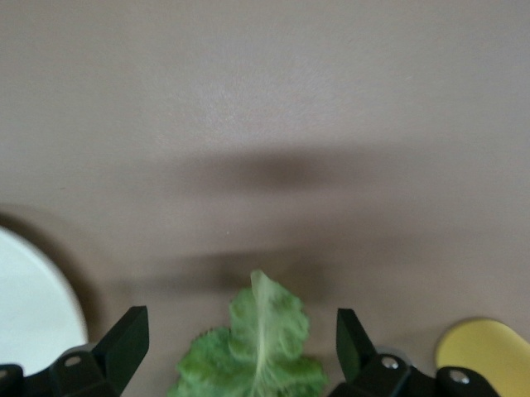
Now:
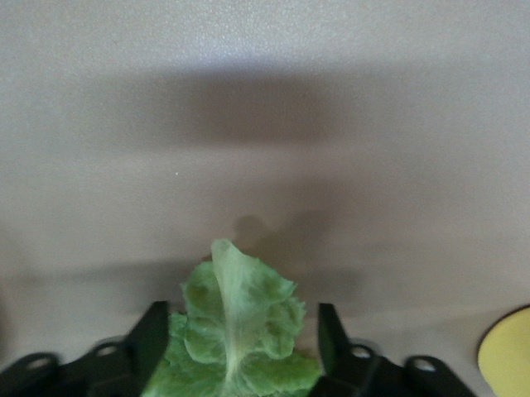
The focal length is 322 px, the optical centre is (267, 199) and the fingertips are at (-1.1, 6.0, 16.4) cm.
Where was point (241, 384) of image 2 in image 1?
[267, 376]
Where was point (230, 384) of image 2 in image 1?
[259, 376]
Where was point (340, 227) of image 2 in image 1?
[333, 258]
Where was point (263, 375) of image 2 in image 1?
[282, 369]
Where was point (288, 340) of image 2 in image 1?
[298, 343]
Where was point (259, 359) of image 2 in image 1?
[279, 357]
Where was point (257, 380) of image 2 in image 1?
[278, 373]
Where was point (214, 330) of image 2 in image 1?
[248, 336]
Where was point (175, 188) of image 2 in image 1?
[224, 232]
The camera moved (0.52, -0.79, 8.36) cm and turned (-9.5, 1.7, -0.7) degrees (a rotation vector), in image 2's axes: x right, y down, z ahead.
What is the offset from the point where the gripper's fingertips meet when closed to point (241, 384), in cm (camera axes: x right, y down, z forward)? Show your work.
In image 1: (267, 376)
Lens distortion: small
Corrected for the turn = (267, 376) rotated by (9.5, -1.7, 0.7) degrees = (256, 312)
Parallax in y = 312 - 384 = -72 px
Pixels from centre = 312 - 199 = 113 px
Depth = (focal length * move down - pixels from centre * move ahead) / parallax = (322 * (-0.79) - 113 * 8.36) / (-72) = (-254.38 - 944.68) / (-72) = -1199.06 / (-72) = 16.7 cm
Right of the camera = (x - centre x) * depth / focal length = (241 - 267) * 16.7 / 322 = -1.3 cm
Down from the camera = (y - centre y) * depth / focal length = (384 - 199) * 16.7 / 322 = 9.6 cm
From the fingertips = (right, down, depth) - fingertips = (-1.3, 9.6, 16.7) - (-1.1, 6.0, 16.4) = (-0.2, 3.6, 0.3) cm
Between the fingers? no
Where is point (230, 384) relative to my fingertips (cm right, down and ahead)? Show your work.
In image 1: (259, 376)
Lens distortion: small
Corrected for the turn = (259, 376) rotated by (9.5, -1.7, 0.7) degrees = (249, 312)
Parallax in y = 312 - 384 = -72 px
Pixels from centre = 312 - 199 = 113 px
Depth = (focal length * move down - pixels from centre * move ahead) / parallax = (322 * (-0.79) - 113 * 8.36) / (-72) = (-254.38 - 944.68) / (-72) = -1199.06 / (-72) = 16.7 cm
Right of the camera = (x - centre x) * depth / focal length = (230 - 267) * 16.7 / 322 = -1.9 cm
Down from the camera = (y - centre y) * depth / focal length = (384 - 199) * 16.7 / 322 = 9.6 cm
From the fingertips = (right, down, depth) - fingertips = (-1.9, 9.6, 16.7) - (-1.1, 6.0, 16.4) = (-0.8, 3.6, 0.3) cm
Between the fingers? no
